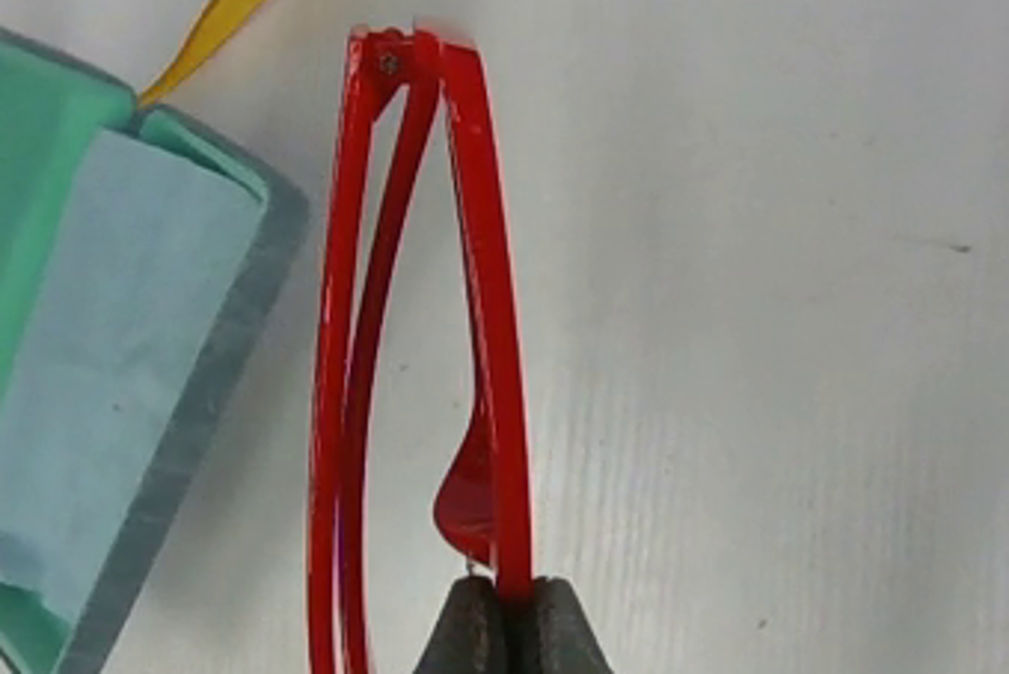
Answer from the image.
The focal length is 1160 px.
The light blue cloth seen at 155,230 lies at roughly 31.1 cm from the camera.
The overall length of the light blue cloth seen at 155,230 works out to 13.4 cm.
